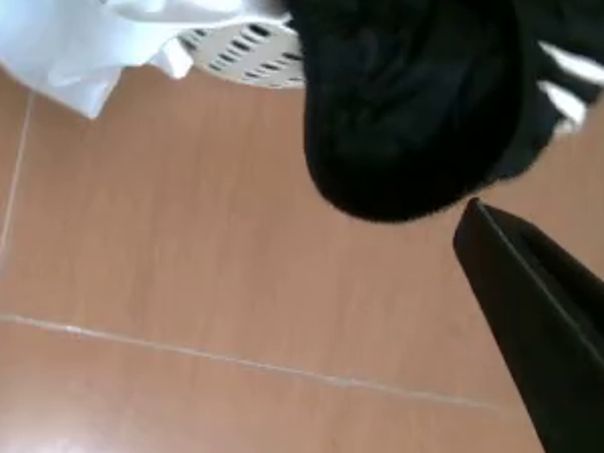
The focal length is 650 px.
Query: What distance is the surface at (204, 234) from the camera at?
Result: Approx. 70.5 centimeters
Query: Need depth of the surface at (305, 409) from the camera.
Result: Approx. 73.8 centimeters
Query: the surface at (546, 95) or the surface at (327, 361) nearer to camera
Result: The surface at (546, 95)
